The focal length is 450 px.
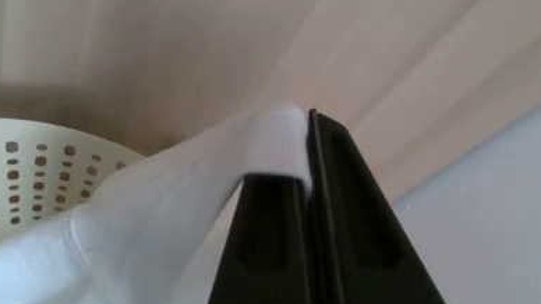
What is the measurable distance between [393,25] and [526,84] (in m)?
0.225

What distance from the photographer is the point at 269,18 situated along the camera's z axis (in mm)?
606

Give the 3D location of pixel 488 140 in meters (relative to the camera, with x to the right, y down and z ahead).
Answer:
(0.380, -0.021, 0.796)

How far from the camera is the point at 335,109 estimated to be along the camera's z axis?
29.68 inches

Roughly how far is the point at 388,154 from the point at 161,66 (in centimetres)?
43.1

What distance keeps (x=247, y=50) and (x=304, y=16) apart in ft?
0.343

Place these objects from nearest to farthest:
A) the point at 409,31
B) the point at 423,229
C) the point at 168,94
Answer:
the point at 409,31
the point at 168,94
the point at 423,229

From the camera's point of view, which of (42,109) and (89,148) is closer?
(89,148)

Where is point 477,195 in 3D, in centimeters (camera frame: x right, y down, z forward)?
(36.3, 7.7, 80.2)

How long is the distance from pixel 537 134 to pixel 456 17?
266 mm

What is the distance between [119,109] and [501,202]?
66.4 cm

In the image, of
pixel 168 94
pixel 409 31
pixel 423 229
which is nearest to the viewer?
pixel 409 31

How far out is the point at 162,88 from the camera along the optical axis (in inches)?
29.27

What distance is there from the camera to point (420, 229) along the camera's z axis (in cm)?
92.6

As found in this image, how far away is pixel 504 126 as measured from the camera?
0.736 meters

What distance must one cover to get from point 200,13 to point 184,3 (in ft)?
0.080

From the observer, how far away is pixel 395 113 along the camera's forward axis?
74.2 centimetres

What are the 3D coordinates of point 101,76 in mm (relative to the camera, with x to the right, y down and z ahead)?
(-273, -123, 734)

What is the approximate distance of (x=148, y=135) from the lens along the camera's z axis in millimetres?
862

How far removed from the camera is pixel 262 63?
678mm

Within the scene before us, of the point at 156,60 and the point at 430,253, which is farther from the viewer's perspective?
the point at 430,253

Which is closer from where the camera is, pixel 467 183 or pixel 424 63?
pixel 424 63

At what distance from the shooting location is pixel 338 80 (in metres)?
0.691
